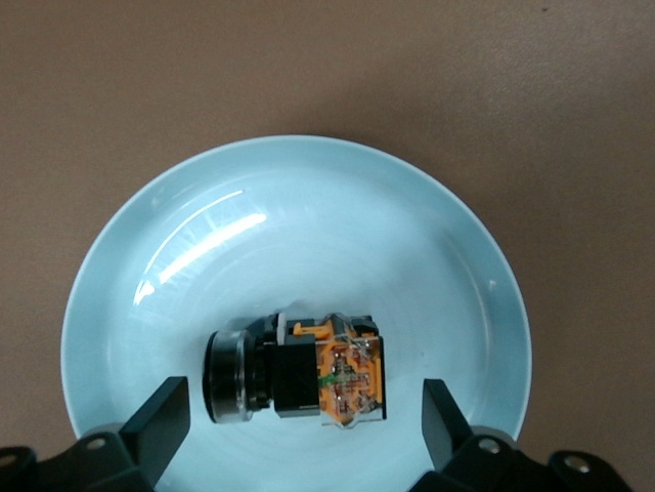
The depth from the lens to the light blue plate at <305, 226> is 16.0 centimetres.
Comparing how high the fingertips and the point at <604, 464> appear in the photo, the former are higher.
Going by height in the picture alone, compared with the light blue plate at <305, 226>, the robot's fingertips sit lower.
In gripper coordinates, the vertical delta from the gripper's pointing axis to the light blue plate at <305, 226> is 7.2 centimetres up.
